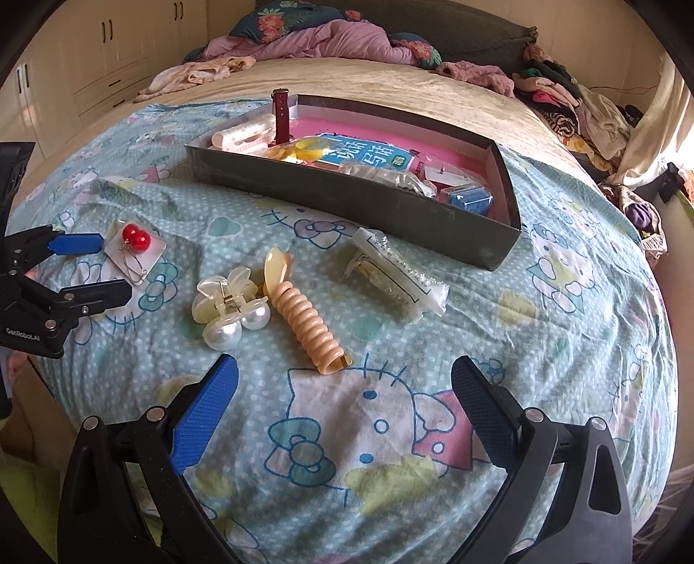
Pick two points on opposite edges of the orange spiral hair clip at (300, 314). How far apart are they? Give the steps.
Actual size ≈ 7.6 cm
Edge pixels: (266, 255), (333, 372)
Apparent size = √((333 − 266)² + (372 − 255)²) = 135 px
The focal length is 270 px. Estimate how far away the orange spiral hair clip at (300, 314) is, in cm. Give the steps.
Depth = focal length × actual size ÷ apparent size = 270 × 7.6 ÷ 135 = 15.2 cm
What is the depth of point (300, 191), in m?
0.192
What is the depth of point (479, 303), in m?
0.161
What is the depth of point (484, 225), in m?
0.155
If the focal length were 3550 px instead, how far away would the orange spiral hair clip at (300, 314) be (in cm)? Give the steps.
Depth = focal length × actual size ÷ apparent size = 3550 × 7.6 ÷ 135 = 199.9 cm
